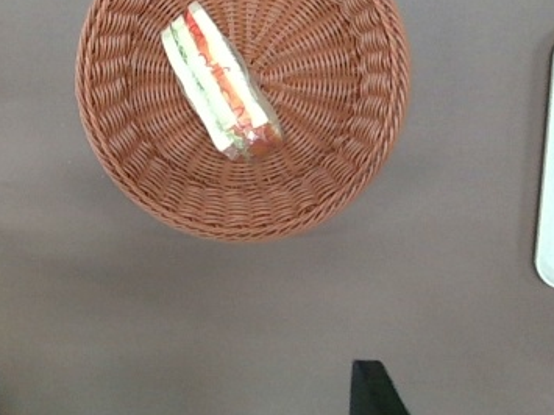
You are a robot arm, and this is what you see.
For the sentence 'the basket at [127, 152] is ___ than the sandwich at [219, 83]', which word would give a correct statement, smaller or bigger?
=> Bigger
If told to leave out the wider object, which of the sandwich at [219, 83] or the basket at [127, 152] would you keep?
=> The sandwich
